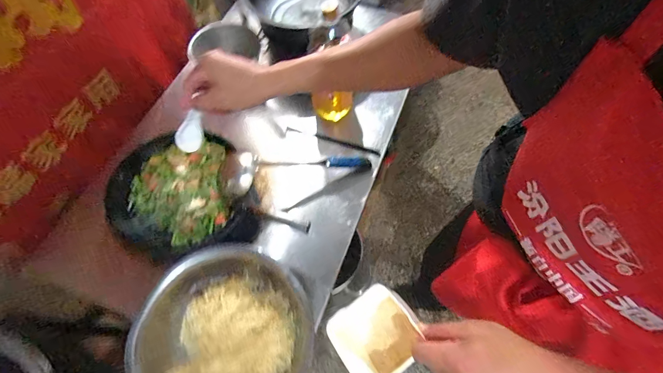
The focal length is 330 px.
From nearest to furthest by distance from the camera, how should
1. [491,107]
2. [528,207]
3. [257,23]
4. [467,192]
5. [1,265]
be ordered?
[528,207] < [1,265] < [257,23] < [467,192] < [491,107]

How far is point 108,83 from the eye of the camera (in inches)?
37.17

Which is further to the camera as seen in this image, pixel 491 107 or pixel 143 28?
pixel 491 107

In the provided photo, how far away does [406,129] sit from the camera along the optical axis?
1.866 m

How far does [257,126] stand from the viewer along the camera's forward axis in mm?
888

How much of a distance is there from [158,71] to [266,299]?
3.301ft

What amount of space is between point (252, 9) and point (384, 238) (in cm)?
108.2

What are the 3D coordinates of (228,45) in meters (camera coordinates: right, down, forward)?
(-0.321, -0.439, 1.027)

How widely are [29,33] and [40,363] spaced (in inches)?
27.79

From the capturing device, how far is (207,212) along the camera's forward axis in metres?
0.738

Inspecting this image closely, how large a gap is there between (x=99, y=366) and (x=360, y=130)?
841mm

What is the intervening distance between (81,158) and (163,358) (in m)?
0.610

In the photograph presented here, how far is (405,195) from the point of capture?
1698 millimetres

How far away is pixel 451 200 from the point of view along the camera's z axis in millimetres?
1644

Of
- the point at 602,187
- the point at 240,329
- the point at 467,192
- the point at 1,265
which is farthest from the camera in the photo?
the point at 467,192

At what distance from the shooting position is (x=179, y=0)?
114.5 centimetres

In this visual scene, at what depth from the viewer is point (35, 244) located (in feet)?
2.855

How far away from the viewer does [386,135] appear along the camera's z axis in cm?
91.9

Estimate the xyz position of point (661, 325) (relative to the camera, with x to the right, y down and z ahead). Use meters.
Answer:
(0.320, 0.135, 0.320)

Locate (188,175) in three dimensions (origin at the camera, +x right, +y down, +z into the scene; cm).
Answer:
(-33.7, -2.7, 77.7)

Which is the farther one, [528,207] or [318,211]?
[318,211]

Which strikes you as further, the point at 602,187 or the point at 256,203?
the point at 256,203

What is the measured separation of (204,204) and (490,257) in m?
0.597
